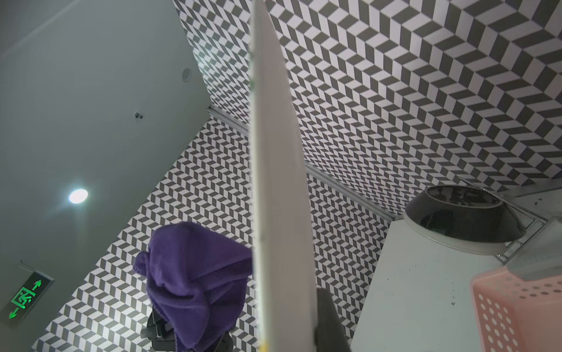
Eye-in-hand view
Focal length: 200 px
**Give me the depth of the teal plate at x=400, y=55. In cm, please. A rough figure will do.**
There isn't a teal plate in this view.

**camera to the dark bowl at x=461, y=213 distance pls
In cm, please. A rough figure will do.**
35 centimetres

